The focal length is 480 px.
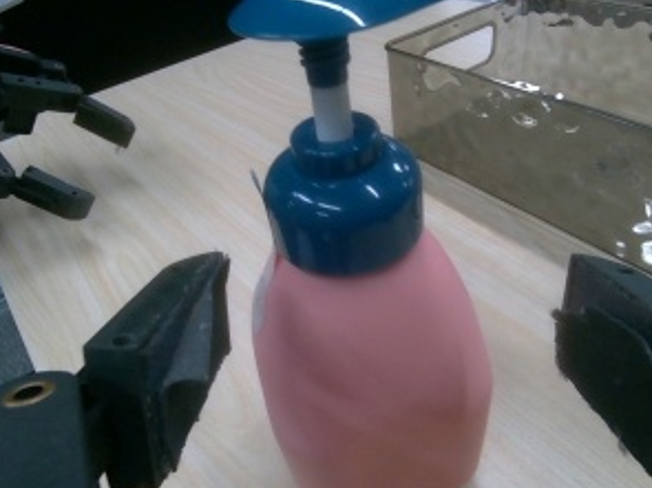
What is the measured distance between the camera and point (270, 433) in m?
0.205

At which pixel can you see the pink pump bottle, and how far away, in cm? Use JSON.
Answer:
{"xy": [374, 347], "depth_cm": 11.8}

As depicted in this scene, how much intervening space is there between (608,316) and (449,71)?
22.4 cm

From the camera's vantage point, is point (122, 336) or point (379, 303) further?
point (379, 303)

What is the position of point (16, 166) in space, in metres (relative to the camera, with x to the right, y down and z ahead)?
(-0.265, -0.066, 0.423)

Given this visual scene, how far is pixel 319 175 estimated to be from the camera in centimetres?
10.5

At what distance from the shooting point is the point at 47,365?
9.91 inches

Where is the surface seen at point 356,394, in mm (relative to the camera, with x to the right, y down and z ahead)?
(8, 39, 123)

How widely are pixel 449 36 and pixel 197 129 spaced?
226mm

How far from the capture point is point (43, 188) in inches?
11.45

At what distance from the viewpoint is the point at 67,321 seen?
0.275 metres

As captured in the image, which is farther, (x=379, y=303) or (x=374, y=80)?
(x=374, y=80)

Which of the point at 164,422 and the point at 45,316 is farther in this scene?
the point at 45,316

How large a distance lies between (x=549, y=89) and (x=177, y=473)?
38.8cm

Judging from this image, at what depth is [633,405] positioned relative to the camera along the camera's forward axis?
0.247 feet

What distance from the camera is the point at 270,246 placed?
298 mm

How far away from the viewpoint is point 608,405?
0.082m

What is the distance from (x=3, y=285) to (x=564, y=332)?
326mm
